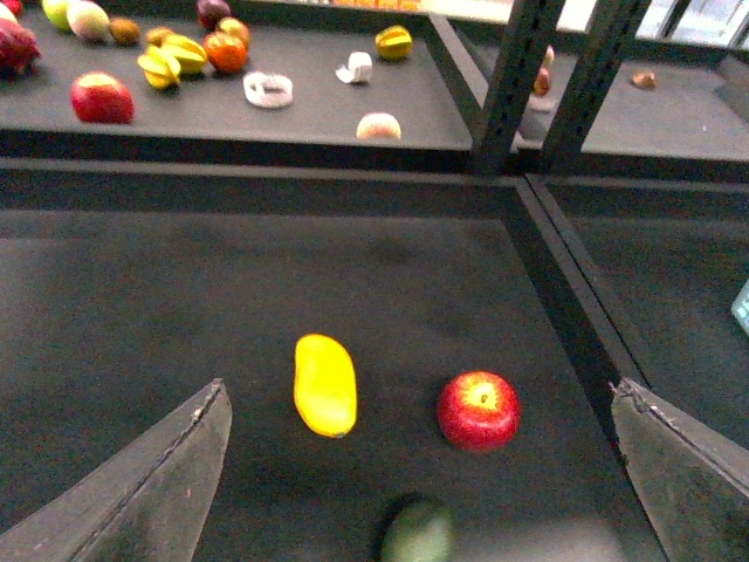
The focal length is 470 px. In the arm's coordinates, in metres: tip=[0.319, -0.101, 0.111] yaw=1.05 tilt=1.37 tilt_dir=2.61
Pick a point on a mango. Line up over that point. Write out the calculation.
Mango: pixel (325, 384)
Where the gripper would land: below the image
Gap right in the image ~ -0.029 m
Gap up in the image ~ 0.219 m
Image right, in the arm's axes = (cos(yaw), sin(yaw)) = (cos(1.05), sin(1.05)) = (0.498, 0.867)
Image up, in the arm's axes = (-sin(yaw), cos(yaw)) = (-0.867, 0.498)
Move = gap right * image right + gap up * image up = -0.029 * (0.498, 0.867) + 0.219 * (-0.867, 0.498) = (-0.204, 0.084) m
Target = tip + move = (0.319, -0.101) + (-0.204, 0.084) = (0.115, -0.017) m
Distance to move = sqrt((-0.204)**2 + 0.084**2) = 0.221 m
Lined up before moving (within 0.02 m)? 0.221 >= 0.02, so no
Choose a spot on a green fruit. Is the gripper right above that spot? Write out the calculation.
Green fruit: pixel (418, 533)
Where the gripper would land: below the image
Gap right in the image ~ 0.058 m
Gap up in the image ~ 0.091 m
Image right, in the arm's axes = (cos(yaw), sin(yaw)) = (cos(1.05), sin(1.05)) = (0.498, 0.867)
Image up, in the arm's axes = (-sin(yaw), cos(yaw)) = (-0.867, 0.498)
Move = gap right * image right + gap up * image up = 0.058 * (0.498, 0.867) + 0.091 * (-0.867, 0.498) = (-0.050, 0.096) m
Target = tip + move = (0.319, -0.101) + (-0.050, 0.096) = (0.269, -0.005) m
Distance to move = sqrt((-0.050)**2 + 0.096**2) = 0.108 m
Lined up (within 0.02 m)? 0.108 >= 0.02, so no
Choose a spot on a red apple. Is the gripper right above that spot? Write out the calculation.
Red apple: pixel (479, 410)
Where the gripper would land: below the image
Gap right in the image ~ 0.119 m
Gap up in the image ~ 0.196 m
Image right, in the arm's axes = (cos(yaw), sin(yaw)) = (cos(1.05), sin(1.05)) = (0.498, 0.867)
Image up, in the arm's axes = (-sin(yaw), cos(yaw)) = (-0.867, 0.498)
Move = gap right * image right + gap up * image up = 0.119 * (0.498, 0.867) + 0.196 * (-0.867, 0.498) = (-0.111, 0.201) m
Target = tip + move = (0.319, -0.101) + (-0.111, 0.201) = (0.208, 0.100) m
Distance to move = sqrt((-0.111)**2 + 0.201**2) = 0.230 m
Lined up (within 0.02 m)? 0.230 >= 0.02, so no
